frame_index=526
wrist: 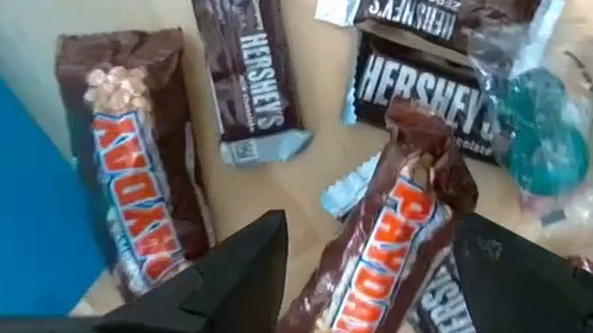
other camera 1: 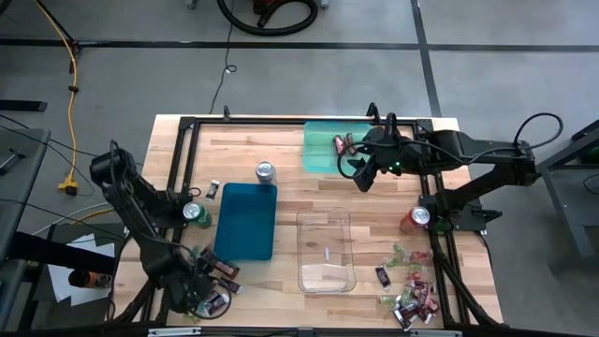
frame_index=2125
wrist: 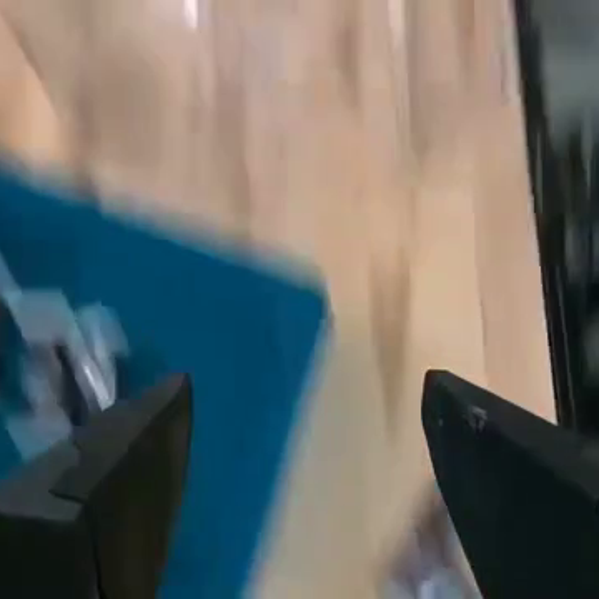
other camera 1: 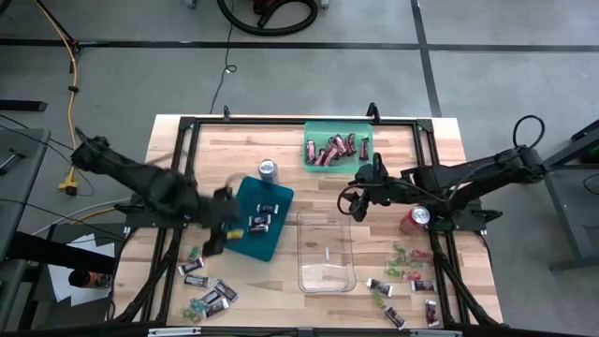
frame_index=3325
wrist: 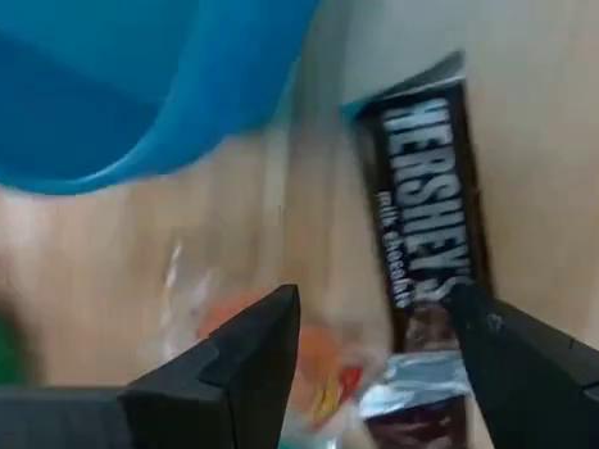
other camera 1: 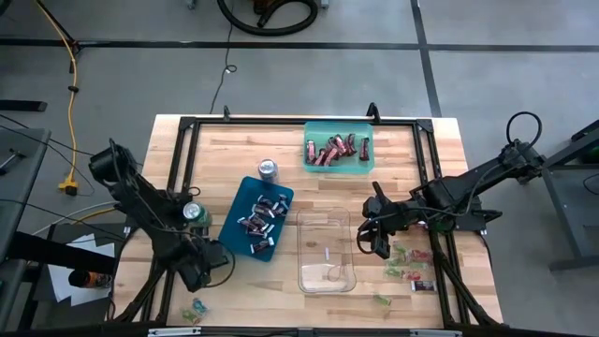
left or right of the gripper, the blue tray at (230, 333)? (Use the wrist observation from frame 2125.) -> left
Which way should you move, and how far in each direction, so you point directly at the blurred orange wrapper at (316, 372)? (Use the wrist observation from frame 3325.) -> left by 18 mm / down by 23 mm
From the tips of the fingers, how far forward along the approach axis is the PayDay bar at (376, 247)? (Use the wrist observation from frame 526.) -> 22 mm
